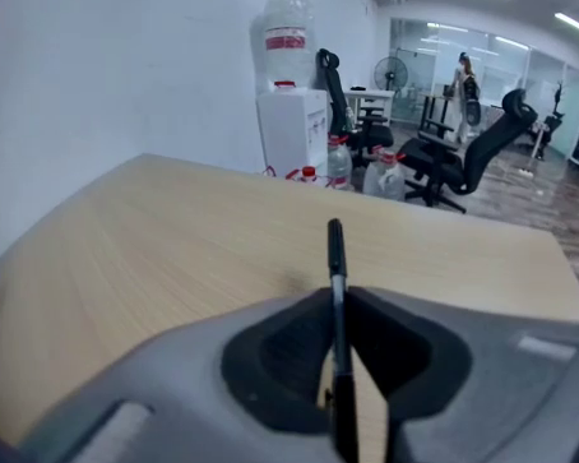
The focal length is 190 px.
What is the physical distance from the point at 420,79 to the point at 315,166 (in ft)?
14.125

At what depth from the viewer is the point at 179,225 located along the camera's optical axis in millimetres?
272

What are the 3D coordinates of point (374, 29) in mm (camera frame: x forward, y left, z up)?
(2268, -1461, 3929)

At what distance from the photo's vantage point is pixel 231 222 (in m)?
0.265

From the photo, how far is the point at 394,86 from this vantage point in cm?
305.4

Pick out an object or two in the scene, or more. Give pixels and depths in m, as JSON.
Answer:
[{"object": "marker", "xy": [333, 246], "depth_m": 0.132}]

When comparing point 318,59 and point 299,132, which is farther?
point 318,59

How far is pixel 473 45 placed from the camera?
1.588 metres

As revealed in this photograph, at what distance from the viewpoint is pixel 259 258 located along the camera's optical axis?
0.705ft

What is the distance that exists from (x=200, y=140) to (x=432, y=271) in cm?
87.3

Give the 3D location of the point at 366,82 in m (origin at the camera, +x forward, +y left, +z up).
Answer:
(2.700, -1.329, 2.753)

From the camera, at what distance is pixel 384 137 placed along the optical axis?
4.461ft

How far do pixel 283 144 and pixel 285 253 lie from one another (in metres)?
0.915

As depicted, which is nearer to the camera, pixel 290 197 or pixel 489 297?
pixel 489 297

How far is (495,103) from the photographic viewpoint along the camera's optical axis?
2065 millimetres

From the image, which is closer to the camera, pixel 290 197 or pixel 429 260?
pixel 429 260

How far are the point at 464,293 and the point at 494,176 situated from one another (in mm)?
2862

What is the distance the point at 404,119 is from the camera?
11.756ft
